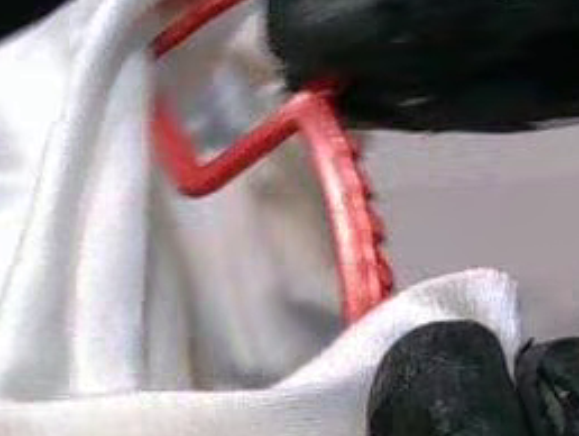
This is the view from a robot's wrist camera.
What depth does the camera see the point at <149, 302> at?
Approximately 14.7 centimetres.
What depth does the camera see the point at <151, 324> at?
Approximately 14.4 centimetres.
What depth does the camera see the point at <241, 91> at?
Approximately 19.2 centimetres.
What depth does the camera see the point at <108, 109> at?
Approximately 16.6 centimetres.
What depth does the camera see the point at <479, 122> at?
Approximately 14.8 centimetres.
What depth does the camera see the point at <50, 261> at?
Approximately 13.9 centimetres.
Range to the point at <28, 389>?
Its depth is about 11.5 centimetres.
